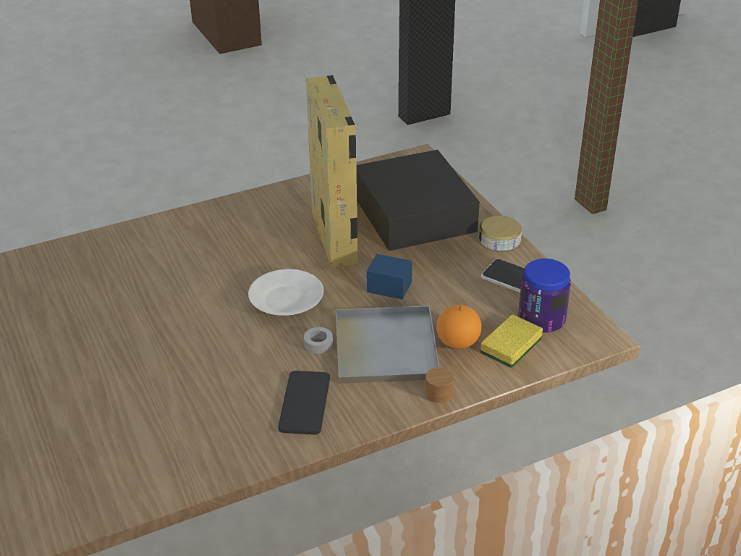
camera range to pixel [45, 483] (feet): 5.6
larger camera distance pixel [540, 428] or pixel [551, 261]: pixel [540, 428]
farther of the cylinder at [439, 384] and pixel [441, 195]: pixel [441, 195]
camera depth of pixel [310, 289] (feet): 6.8
greater camera distance (pixel [297, 139], the phone at [304, 402]): pixel [297, 139]
the box at [333, 170] distance to camera (feet): 6.6
Euclidean distance the phone at [304, 402] to the cylinder at [439, 384] (feet): 0.7
true distance pixel [218, 510] to the box at [333, 170] (feet): 3.6
